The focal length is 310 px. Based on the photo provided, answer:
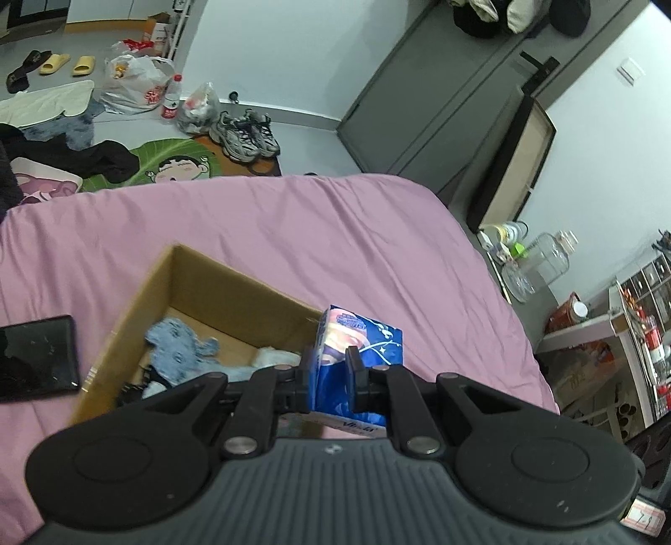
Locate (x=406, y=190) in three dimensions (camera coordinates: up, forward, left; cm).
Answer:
(18.1, 60.4, -15.0)

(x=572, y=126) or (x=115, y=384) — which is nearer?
(x=115, y=384)

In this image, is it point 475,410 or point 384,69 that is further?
point 384,69

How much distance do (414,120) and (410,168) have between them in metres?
0.221

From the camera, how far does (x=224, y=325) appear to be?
27.6 cm

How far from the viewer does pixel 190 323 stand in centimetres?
27.3

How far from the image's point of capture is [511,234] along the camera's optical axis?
79.9 centimetres

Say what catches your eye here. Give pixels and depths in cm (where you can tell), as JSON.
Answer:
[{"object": "pink bed", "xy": [357, 235], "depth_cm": 45.1}, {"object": "cardboard box", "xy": [139, 310], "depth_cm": 18.7}, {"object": "blue-grey cloth", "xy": [180, 348], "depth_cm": 23.3}, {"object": "dark phone", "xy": [36, 356]}, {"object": "blue tissue pack", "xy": [361, 344]}]

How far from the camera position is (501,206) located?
793 mm

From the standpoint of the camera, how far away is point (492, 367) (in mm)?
456

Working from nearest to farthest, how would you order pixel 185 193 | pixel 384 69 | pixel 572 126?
pixel 185 193, pixel 572 126, pixel 384 69

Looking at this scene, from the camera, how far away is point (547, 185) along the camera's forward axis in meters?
0.854

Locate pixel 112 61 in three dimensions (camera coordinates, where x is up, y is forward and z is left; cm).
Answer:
(78.8, 69.6, 79.5)

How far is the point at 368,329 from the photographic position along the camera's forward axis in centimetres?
17.3

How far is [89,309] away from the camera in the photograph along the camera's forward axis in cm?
22.5

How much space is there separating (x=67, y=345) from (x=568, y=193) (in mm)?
1240

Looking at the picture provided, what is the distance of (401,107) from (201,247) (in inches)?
50.86

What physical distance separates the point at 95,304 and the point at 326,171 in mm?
1228
